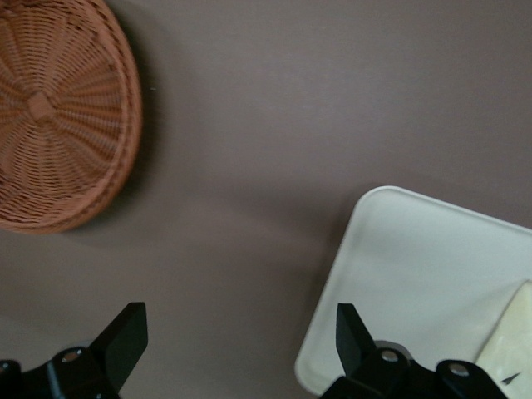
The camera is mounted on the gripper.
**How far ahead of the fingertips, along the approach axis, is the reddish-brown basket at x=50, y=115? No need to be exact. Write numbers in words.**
two hundred forty-six millimetres

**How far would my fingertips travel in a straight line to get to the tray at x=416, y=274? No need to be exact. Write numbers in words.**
two hundred fifty-nine millimetres

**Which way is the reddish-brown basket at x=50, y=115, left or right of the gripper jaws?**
left

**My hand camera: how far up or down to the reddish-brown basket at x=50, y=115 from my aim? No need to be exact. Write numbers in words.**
up one hundred nineteen millimetres

